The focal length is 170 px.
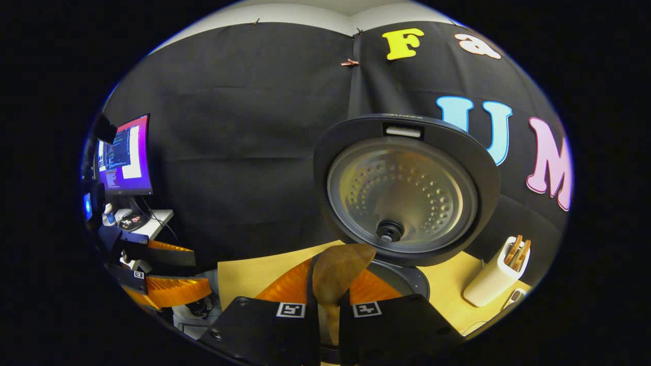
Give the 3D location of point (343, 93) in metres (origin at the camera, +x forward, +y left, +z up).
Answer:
(0.851, -0.108, 0.614)

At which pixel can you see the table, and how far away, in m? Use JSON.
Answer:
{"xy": [248, 275], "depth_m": 0.384}

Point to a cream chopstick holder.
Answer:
(497, 277)

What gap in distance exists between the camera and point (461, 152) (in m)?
0.10

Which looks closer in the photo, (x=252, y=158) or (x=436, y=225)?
(x=436, y=225)

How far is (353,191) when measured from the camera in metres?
0.22

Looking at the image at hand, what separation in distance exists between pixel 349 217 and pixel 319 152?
0.409 ft

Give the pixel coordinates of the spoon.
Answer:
[338,267]

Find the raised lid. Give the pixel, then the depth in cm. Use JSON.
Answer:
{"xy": [402, 188], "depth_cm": 17.4}

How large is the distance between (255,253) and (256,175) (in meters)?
0.70

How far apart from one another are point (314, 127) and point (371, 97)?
1.496 feet

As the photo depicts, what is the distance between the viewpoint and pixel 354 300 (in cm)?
6.7

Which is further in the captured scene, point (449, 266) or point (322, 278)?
point (449, 266)

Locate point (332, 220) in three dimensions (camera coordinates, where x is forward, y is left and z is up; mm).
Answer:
(263, -12, -71)

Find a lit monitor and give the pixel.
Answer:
(125,157)

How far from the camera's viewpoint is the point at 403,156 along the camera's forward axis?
0.15m

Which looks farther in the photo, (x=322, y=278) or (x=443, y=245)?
(x=443, y=245)

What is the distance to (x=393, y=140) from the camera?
0.14m

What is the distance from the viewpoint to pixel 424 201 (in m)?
0.17

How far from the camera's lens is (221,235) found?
2.957ft

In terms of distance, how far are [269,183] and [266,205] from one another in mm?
176

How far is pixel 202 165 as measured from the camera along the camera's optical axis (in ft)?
2.40
